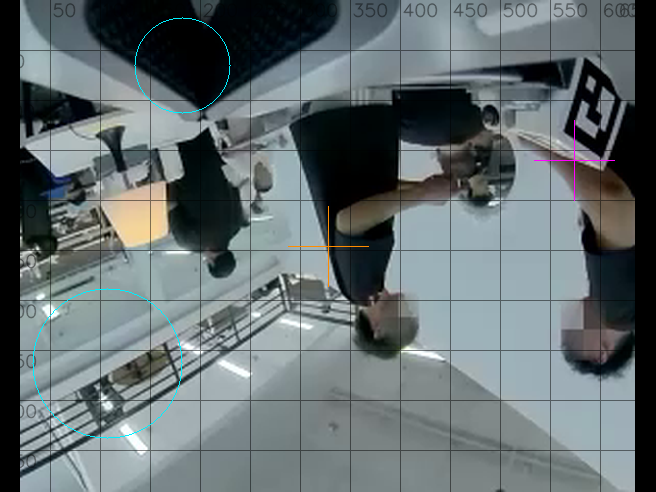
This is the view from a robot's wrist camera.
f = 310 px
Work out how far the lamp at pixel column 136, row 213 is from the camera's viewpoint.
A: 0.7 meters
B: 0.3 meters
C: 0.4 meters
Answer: A
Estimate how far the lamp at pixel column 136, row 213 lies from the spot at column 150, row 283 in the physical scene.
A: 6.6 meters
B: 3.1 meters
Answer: B
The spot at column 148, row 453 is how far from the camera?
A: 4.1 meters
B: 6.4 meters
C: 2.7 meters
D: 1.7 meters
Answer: A
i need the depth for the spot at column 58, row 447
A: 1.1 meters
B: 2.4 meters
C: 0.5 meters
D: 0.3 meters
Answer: B
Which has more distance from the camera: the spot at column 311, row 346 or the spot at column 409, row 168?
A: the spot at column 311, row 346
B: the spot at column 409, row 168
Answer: A
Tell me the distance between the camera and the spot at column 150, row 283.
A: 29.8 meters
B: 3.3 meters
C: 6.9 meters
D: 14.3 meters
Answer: B
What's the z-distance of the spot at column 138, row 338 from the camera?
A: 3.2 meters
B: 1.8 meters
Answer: A
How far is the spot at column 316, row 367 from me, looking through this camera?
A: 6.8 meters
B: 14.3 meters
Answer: A
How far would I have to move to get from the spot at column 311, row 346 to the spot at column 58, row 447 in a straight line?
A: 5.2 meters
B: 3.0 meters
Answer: A
